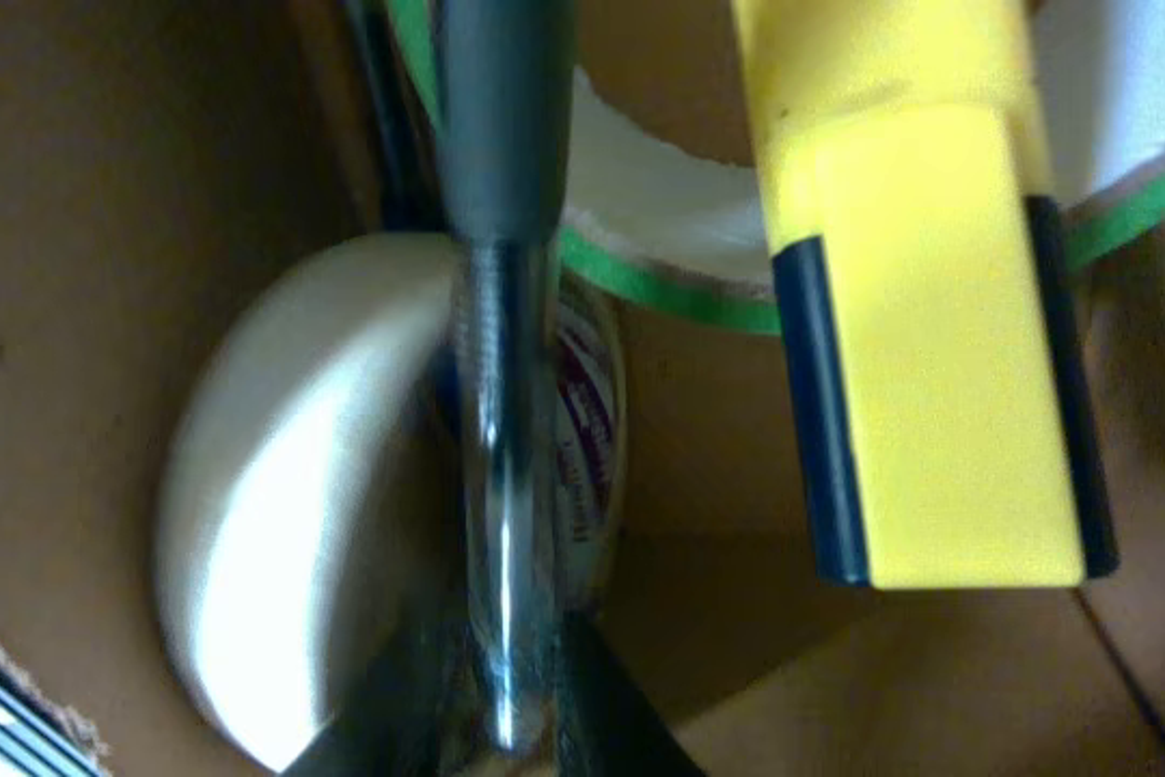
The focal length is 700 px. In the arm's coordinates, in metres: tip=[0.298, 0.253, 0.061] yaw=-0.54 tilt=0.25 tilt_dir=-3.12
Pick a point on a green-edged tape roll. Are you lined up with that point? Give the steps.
Green-edged tape roll: at (678, 255)
Going straight down, the gripper lands at: (565, 384)
Error right in the picture ≈ 0.018 m
Error up in the picture ≈ 0.048 m
Picture right, in the arm's axes = (cos(yaw), sin(yaw)) = (cos(-0.54), sin(-0.54)) = (0.858, -0.514)
Picture up, in the arm's axes = (-sin(yaw), cos(yaw)) = (0.514, 0.858)
Move = error right · picture right + error up · picture up = 0.018 · (0.858, -0.514) + 0.048 · (0.514, 0.858) = (0.040, 0.032) m
New position = tip + move = (0.298, 0.253) + (0.040, 0.032) = (0.338, 0.285) m
Distance to move = √(0.040² + 0.032²) = 0.051 m
Lined up (within 0.02 m)? 0.051 ≥ 0.02, so no
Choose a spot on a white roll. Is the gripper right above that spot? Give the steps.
White roll: at (279, 486)
Going straight down, the gripper lands at: (565, 384)
Error right in the picture ≈ -0.026 m
Error up in the picture ≈ 0.025 m (as if seen from straight overhead; perspective puts the point's pixel below the landing spot)
Picture right, in the arm's axes = (cos(yaw), sin(yaw)) = (cos(-0.54), sin(-0.54)) = (0.858, -0.514)
Picture up, in the arm's axes = (-sin(yaw), cos(yaw)) = (0.514, 0.858)
Move = error right · picture right + error up · picture up = -0.026 · (0.858, -0.514) + 0.025 · (0.514, 0.858) = (-0.009, 0.035) m
New position = tip + move = (0.298, 0.253) + (-0.009, 0.035) = (0.289, 0.288) m
Distance to move = √((-0.009)² + 0.035²) = 0.036 m
Lined up (within 0.02 m)? 0.036 ≥ 0.02, so no
